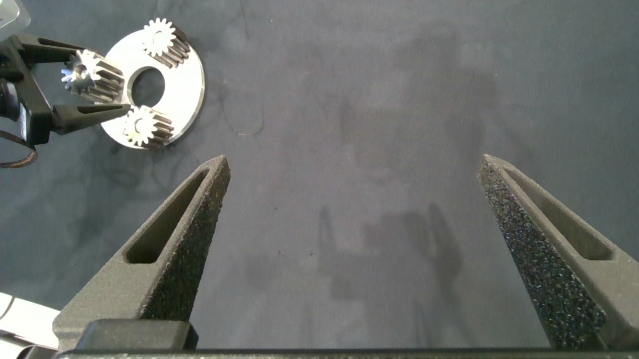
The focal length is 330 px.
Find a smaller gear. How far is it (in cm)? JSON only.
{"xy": [147, 131], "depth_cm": 34.0}
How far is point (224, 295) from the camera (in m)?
0.338
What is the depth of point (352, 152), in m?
0.324
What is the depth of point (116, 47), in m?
0.369
